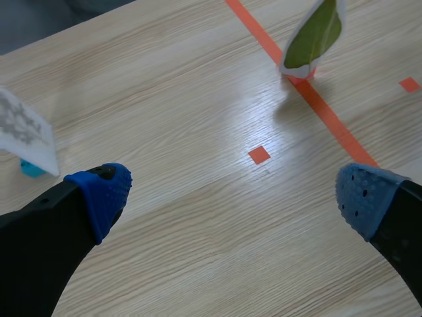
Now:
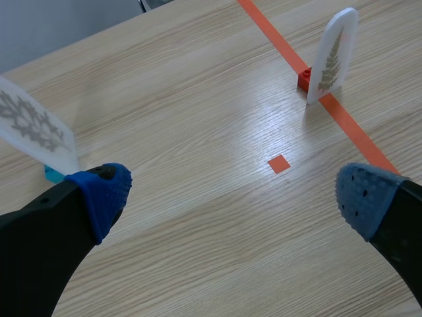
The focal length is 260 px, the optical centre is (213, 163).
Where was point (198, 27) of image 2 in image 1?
[180, 19]
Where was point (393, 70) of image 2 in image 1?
[371, 62]
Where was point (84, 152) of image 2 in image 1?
[62, 146]
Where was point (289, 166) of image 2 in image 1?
[269, 156]
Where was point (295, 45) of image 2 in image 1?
[276, 37]
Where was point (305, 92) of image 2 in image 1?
[285, 84]
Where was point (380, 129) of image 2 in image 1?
[358, 119]
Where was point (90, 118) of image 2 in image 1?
[69, 111]
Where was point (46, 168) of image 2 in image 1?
[22, 161]
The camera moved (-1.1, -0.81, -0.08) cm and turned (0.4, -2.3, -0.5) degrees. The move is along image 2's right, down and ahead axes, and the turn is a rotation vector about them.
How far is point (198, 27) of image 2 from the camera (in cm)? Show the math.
In image 1: (180, 19)
Lens distortion: small
Corrected for the turn = (180, 19) rotated by (-0.4, 2.3, 0.5) degrees = (192, 22)
Shift in x = 192 - 198 = -6 px, too small to triangulate
Depth by eye ≈ 43.5 cm
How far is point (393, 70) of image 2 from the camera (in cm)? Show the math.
In image 1: (371, 62)
Lens distortion: small
Corrected for the turn = (371, 62) rotated by (-0.4, 2.3, 0.5) degrees = (386, 63)
Shift in x = 386 - 393 = -7 px, too small to triangulate
Depth by eye ≈ 33.7 cm
